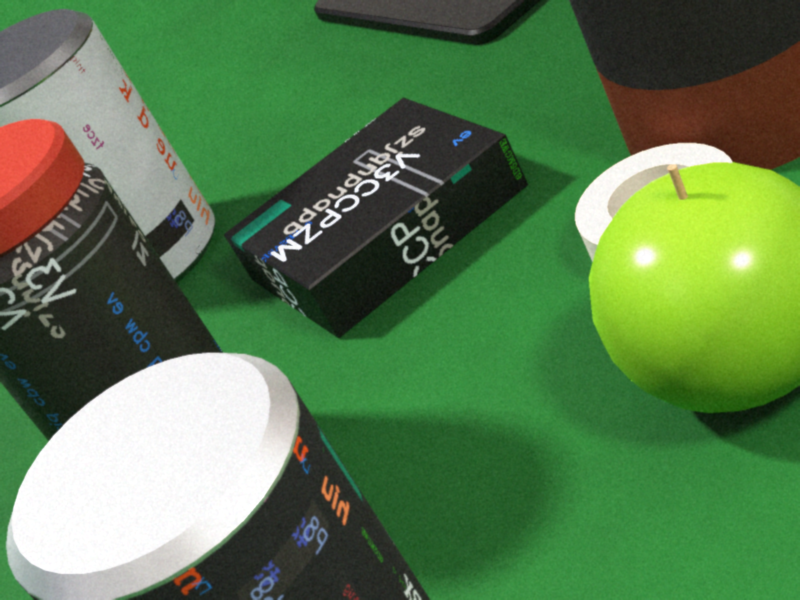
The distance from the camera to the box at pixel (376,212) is twenty inches.
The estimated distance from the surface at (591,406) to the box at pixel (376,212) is five inches.
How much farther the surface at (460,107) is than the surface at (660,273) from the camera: nine inches.
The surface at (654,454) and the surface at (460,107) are ten inches apart.
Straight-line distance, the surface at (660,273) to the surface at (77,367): seven inches.
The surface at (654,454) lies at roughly fifteen inches from the camera.
